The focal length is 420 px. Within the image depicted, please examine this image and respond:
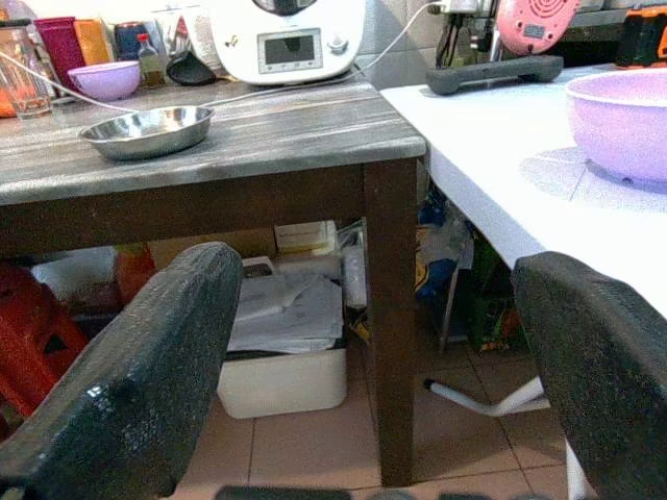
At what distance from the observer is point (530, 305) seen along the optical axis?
93 millimetres

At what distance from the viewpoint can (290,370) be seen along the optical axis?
923 mm

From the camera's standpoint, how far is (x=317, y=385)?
958 millimetres

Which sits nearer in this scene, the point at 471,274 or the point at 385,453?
the point at 385,453

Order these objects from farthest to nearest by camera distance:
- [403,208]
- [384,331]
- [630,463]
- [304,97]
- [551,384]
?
1. [304,97]
2. [384,331]
3. [403,208]
4. [551,384]
5. [630,463]

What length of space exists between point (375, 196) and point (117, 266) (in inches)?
34.36

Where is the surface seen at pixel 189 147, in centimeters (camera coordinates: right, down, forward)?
(-17.3, -11.6, 50.3)

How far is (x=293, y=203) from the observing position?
1.606 feet

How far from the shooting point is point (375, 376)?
0.666m

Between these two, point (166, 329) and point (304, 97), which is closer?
point (166, 329)

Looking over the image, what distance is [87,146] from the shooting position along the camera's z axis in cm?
55.7

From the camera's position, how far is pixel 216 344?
0.282ft

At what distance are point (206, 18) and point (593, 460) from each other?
1047mm

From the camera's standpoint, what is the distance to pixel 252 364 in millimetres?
906

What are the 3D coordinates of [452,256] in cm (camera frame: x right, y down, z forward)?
(27.7, 2.8, 98.4)

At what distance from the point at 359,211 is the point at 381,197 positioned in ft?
0.108

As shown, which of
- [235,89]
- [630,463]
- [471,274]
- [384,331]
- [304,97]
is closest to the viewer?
[630,463]

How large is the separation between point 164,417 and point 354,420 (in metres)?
0.967

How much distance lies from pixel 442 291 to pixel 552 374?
987mm

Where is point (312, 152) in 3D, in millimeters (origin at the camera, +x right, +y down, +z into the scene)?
(-23, -97, 447)

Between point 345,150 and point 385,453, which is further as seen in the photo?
point 385,453

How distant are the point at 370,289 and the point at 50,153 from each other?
0.453 meters

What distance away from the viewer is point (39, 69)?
77.7cm
